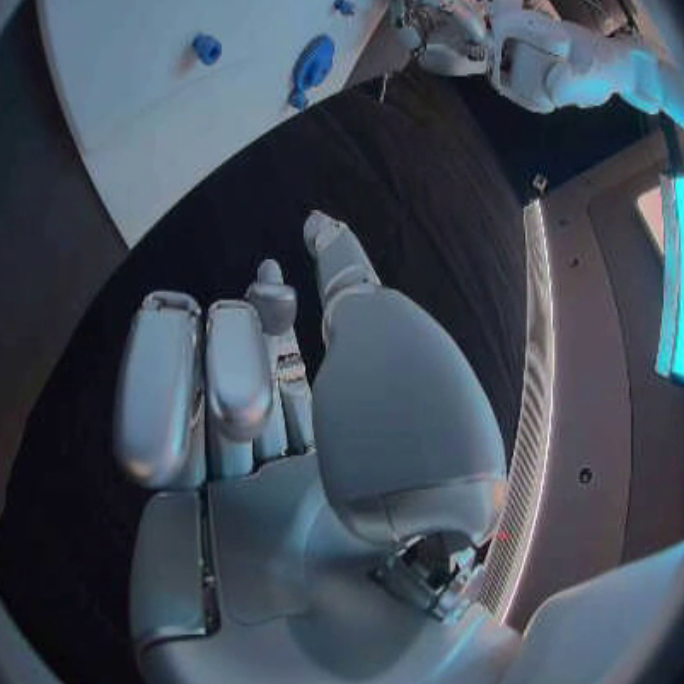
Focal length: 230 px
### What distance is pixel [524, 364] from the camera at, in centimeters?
169.5 centimeters.

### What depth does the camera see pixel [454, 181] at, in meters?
1.205 meters.

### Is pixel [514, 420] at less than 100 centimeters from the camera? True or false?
False.

